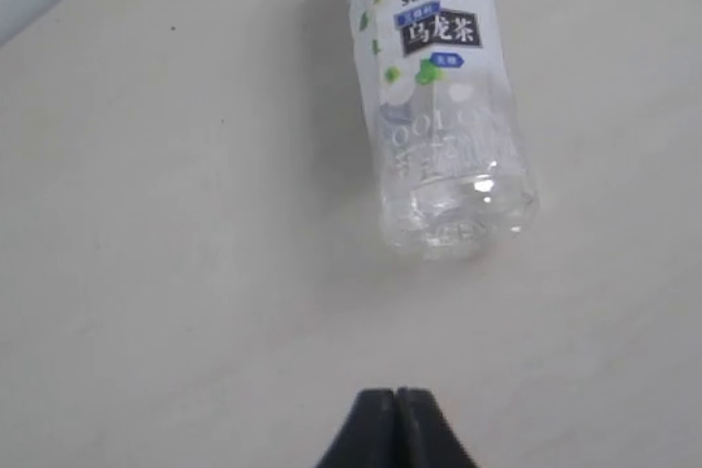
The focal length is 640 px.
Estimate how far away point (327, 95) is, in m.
0.333
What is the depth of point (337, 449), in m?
0.092
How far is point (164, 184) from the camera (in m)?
0.358
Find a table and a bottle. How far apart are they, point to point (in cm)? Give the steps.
Table: pixel (150, 308), depth ≈ 34.4 cm
Bottle: pixel (436, 111), depth ≈ 24.0 cm
Gap across the image ≈ 16.7 cm
Depth gap = 34.4 - 24.0 = 10.4 cm
Distance = √(gap across the image² + depth gap²) = √(16.7² + 10.4²) = 19.7 cm
